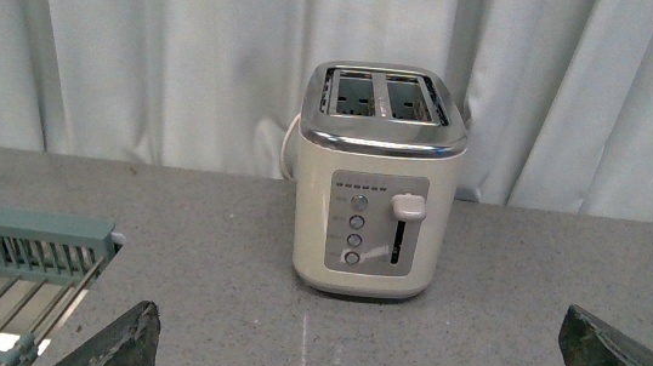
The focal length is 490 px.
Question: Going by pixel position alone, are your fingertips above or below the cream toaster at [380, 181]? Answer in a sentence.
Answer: The fingertips appear below the cream toaster at [380, 181] in the picture.

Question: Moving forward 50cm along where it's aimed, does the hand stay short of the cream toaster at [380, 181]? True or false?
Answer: False

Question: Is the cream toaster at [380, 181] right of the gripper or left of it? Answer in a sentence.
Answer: To grasp the cream toaster at [380, 181], the jaws have to slide right.

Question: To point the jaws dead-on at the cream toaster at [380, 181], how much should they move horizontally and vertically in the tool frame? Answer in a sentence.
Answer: The alignment correction needed for the cream toaster at [380, 181] in the gripper's frame is 4.9cm right and 10.2cm down.

